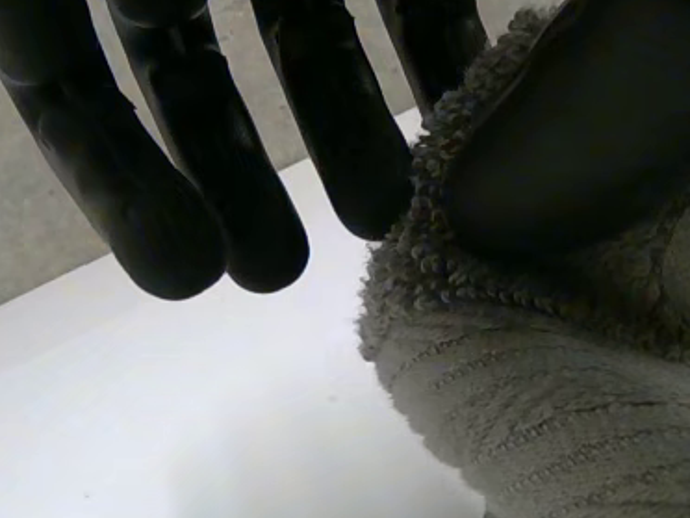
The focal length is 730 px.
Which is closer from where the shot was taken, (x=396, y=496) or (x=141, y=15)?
(x=141, y=15)

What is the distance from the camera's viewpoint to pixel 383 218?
5.19 inches

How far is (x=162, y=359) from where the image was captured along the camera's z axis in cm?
40.7

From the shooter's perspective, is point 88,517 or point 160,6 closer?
point 160,6

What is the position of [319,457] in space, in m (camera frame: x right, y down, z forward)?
(-0.009, 0.076, 0.276)

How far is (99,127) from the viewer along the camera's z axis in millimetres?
117

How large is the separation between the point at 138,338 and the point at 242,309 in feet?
0.240

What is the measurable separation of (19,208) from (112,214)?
1.829ft

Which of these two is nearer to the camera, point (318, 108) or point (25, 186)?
point (318, 108)

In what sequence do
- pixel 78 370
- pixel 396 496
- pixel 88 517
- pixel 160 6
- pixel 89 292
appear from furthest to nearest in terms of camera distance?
pixel 89 292
pixel 78 370
pixel 88 517
pixel 396 496
pixel 160 6

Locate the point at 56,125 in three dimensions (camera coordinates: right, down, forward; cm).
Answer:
(-4.5, -2.1, 11.8)

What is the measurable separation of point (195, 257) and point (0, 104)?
1.802 ft

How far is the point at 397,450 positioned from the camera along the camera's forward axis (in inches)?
10.38

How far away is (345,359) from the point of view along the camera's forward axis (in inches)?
13.03

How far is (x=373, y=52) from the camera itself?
0.660 meters

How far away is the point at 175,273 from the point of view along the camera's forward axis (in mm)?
116

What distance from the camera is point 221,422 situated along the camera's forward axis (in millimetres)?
326

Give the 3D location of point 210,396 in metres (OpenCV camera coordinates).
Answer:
(-0.064, 0.066, 0.350)

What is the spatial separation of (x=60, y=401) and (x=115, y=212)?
0.333 metres

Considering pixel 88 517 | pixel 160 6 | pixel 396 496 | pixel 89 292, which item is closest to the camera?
pixel 160 6

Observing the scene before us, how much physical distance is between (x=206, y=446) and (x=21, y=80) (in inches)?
8.79

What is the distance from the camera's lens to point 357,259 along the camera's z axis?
42.8cm

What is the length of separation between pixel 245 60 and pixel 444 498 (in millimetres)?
483
